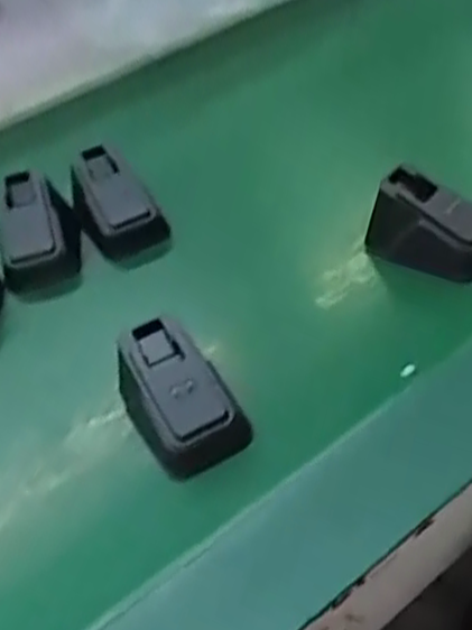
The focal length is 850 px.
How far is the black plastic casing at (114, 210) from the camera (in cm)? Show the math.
Edge pixels: (81, 152), (153, 252)
Actual span ≈ 7.6 cm
Span in the image = √((153 − 81)² + (252 − 152)²) = 123 px
Distance = focal length × actual span / span in the image = 850 × 7.6 / 123 = 52.5 cm
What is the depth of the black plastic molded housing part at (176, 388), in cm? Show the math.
Edge pixels: (132, 328), (219, 462)
Actual span ≈ 7.3 cm
Span in the image = √((219 − 132)² + (462 − 328)²) = 160 px
Distance = focal length × actual span / span in the image = 850 × 7.3 / 160 = 38.8 cm
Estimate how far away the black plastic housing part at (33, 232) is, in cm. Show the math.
Edge pixels: (28, 171), (28, 293)
Actual span ≈ 7.2 cm
Span in the image = 293 − 171 = 122 px
Distance = focal length × actual span / span in the image = 850 × 7.2 / 122 = 50.2 cm
